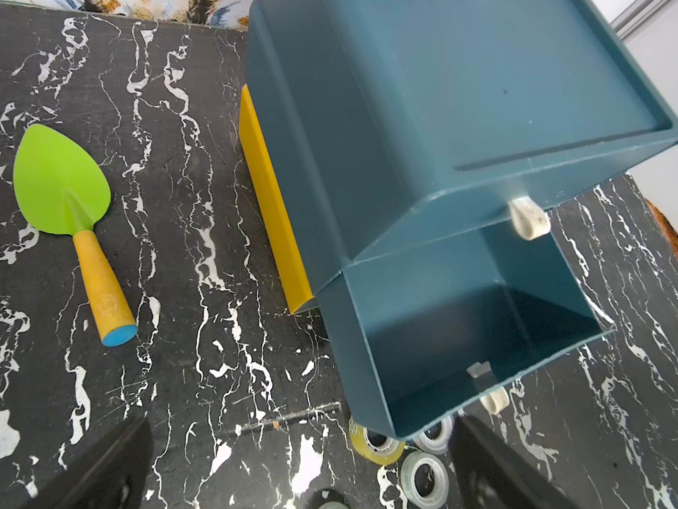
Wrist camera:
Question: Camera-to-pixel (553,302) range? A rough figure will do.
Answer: 0.28 m.

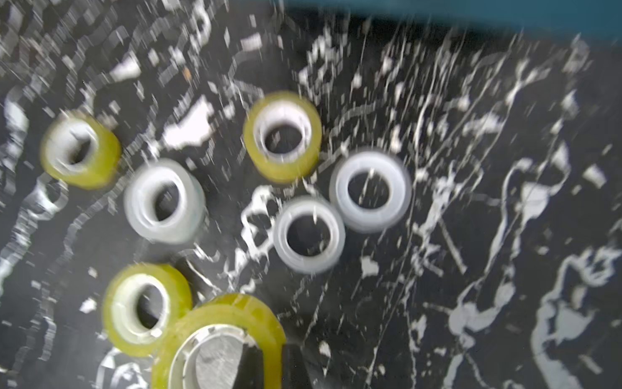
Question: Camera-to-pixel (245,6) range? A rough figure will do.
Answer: 0.22 m.

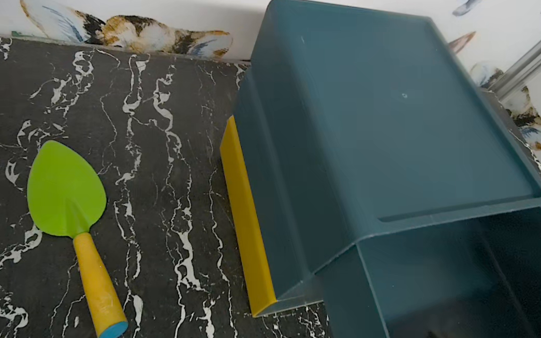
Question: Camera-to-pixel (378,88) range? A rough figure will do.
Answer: 0.28 m.

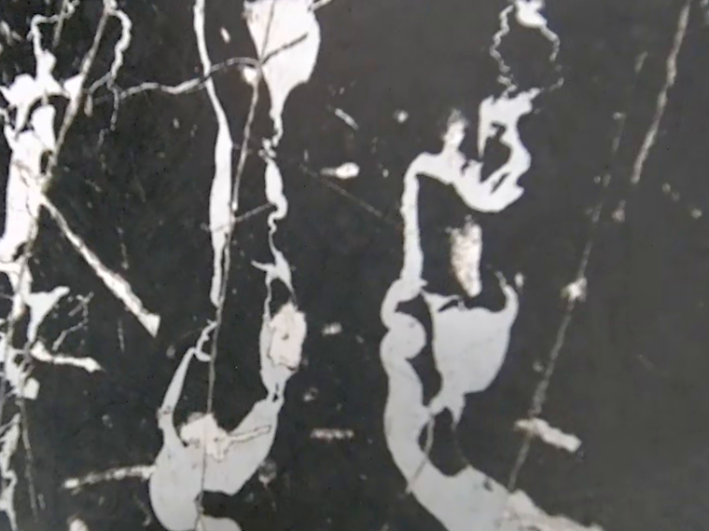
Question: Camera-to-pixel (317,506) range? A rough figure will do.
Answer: 0.10 m.

